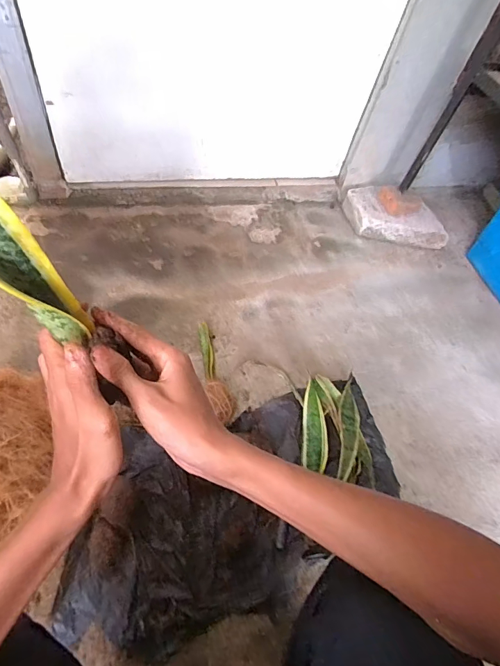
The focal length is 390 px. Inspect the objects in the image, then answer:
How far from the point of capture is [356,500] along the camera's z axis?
292 millimetres

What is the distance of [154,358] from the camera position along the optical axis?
1.044 ft

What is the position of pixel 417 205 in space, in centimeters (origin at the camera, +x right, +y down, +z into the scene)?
(45.1, -35.8, 111.3)

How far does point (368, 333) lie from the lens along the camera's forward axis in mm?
960

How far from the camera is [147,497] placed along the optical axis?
0.675 m

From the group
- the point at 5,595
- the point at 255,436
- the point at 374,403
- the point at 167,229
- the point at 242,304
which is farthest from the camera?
the point at 167,229

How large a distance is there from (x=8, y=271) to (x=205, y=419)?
0.174 meters

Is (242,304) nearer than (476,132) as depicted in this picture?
Yes

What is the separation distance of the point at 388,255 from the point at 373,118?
372 millimetres

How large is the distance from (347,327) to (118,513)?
627 mm

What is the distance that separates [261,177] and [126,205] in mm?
424

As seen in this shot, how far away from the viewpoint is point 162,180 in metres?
1.115

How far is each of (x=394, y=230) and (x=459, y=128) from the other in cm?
33.1

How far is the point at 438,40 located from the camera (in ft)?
2.944

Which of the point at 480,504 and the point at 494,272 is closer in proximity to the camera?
the point at 480,504

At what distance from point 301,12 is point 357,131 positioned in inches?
13.14

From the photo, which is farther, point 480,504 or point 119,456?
point 480,504

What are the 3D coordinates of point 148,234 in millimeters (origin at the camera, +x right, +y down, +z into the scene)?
(-282, -273, 1032)

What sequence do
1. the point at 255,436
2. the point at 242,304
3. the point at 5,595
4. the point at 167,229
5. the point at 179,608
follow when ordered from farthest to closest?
the point at 167,229
the point at 242,304
the point at 255,436
the point at 179,608
the point at 5,595

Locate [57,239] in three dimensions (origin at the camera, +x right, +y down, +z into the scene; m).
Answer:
(-0.507, -0.247, 0.968)

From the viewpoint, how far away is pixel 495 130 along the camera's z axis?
3.791ft

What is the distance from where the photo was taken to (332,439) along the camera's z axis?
779 millimetres

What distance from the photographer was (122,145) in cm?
99.0
